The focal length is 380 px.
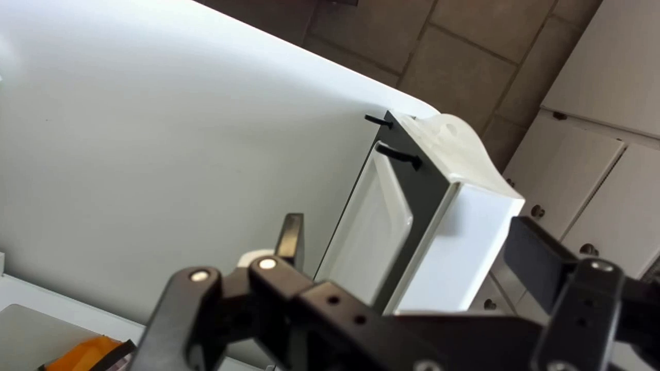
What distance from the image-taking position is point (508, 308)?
34.93 inches

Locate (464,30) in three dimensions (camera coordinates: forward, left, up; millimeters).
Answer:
(1136, -395, 470)

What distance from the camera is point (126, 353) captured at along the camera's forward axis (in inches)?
18.96

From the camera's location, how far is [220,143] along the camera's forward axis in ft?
1.533

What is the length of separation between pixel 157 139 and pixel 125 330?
0.259 meters

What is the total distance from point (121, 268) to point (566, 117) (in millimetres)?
1077

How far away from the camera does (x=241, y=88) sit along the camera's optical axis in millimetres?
444

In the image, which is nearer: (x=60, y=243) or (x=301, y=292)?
(x=301, y=292)

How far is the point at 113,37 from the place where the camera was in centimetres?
43.3

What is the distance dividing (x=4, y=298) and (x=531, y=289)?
2.034ft

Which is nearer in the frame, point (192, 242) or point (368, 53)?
point (192, 242)

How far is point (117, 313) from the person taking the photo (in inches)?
21.90

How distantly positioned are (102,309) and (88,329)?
69 mm

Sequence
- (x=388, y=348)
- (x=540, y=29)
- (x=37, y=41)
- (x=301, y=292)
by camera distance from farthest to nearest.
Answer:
(x=540, y=29) > (x=37, y=41) > (x=301, y=292) > (x=388, y=348)

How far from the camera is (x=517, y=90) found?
117.7cm

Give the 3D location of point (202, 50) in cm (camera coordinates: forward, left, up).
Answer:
(43.2, 14.9, 15.6)

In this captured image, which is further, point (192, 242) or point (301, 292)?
point (192, 242)

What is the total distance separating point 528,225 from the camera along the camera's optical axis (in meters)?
0.144

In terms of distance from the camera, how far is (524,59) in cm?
115.4

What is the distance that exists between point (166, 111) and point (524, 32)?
42.90 inches

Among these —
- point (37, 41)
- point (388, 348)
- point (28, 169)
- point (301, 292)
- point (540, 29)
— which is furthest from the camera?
point (540, 29)

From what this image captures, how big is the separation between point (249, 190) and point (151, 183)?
0.127 m

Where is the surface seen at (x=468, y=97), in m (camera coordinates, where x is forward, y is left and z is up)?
(1.189, -0.425, 0.281)
